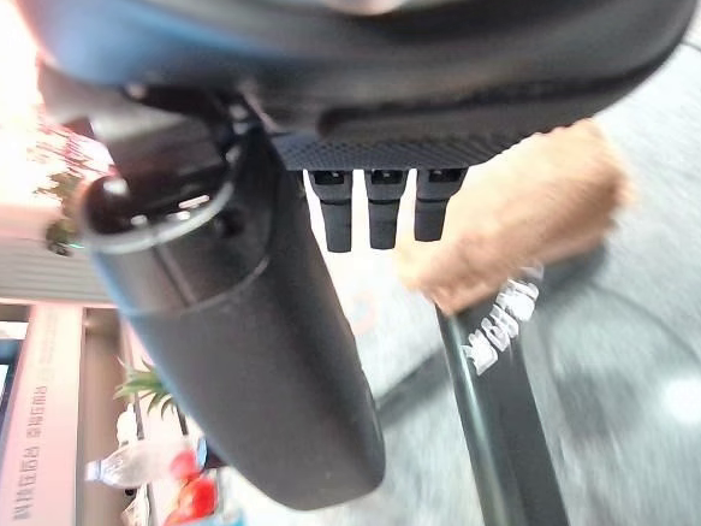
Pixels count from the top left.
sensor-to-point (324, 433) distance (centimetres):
8.3
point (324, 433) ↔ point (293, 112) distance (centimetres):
6.7
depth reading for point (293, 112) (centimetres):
5.3
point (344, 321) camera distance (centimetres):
8.4
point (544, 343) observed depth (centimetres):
25.9
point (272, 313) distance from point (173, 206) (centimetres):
2.2
